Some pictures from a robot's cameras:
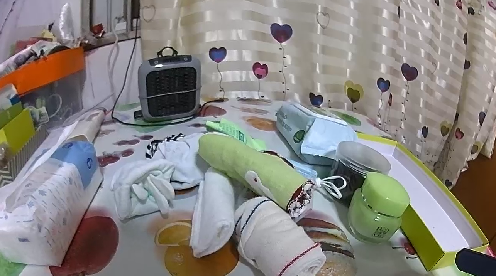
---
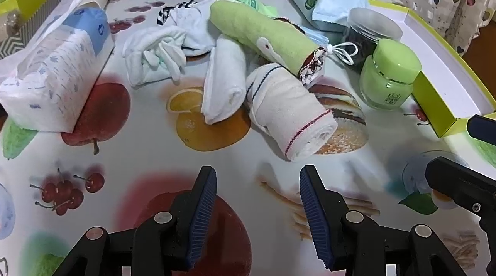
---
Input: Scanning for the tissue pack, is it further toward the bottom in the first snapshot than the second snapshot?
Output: yes
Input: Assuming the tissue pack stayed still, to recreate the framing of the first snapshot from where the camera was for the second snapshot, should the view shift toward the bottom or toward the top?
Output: toward the top
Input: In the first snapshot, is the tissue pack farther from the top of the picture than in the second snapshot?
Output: yes
